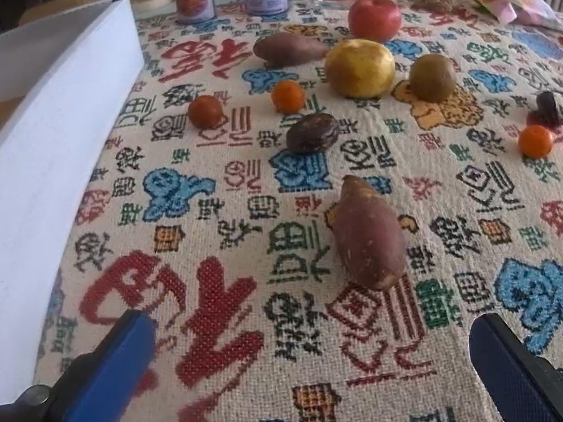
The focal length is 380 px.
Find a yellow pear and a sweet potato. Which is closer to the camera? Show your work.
Yellow pear: pixel (360, 68), depth ~ 32.3 cm
Sweet potato: pixel (369, 241), depth ~ 19.8 cm
Compare the depths: 19.8 < 32.3
Closer: sweet potato
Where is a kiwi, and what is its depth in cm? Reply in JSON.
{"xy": [433, 78], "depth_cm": 33.2}
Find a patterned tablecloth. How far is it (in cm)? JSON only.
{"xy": [253, 353], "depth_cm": 19.3}
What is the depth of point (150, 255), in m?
0.24
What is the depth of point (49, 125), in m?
0.22
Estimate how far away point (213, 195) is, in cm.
27.4
